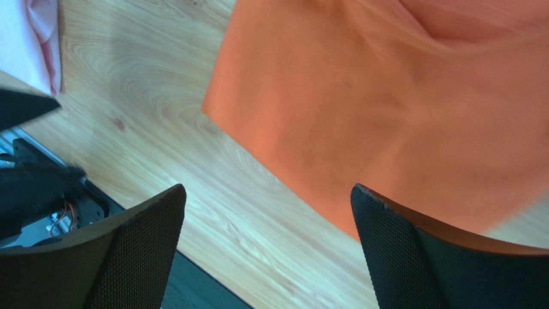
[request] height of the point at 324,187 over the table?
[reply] About 2.0 centimeters
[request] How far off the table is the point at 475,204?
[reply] About 1.8 centimeters
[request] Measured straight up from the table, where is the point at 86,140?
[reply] About 0.0 centimeters
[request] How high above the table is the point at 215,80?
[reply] About 1.6 centimeters
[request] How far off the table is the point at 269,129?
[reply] About 1.5 centimeters
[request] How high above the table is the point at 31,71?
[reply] About 2.1 centimeters
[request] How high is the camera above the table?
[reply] About 20.3 centimeters
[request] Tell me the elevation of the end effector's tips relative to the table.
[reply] About 8.2 centimeters
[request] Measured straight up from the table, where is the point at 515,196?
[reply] About 1.6 centimeters
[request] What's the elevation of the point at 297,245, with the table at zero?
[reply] About 0.0 centimeters
